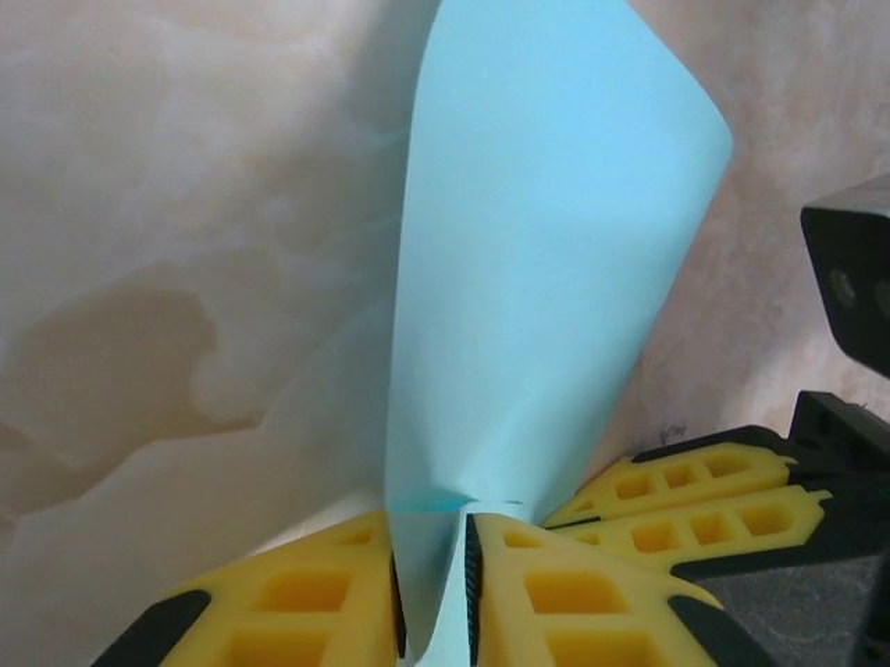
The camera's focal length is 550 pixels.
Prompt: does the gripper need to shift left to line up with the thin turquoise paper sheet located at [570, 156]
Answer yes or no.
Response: No

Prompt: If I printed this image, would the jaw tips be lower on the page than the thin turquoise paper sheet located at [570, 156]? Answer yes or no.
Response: Yes

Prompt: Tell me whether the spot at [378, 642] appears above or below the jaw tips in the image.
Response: Below

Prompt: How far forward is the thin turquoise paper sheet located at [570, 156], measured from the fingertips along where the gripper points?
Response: ~0.054 m

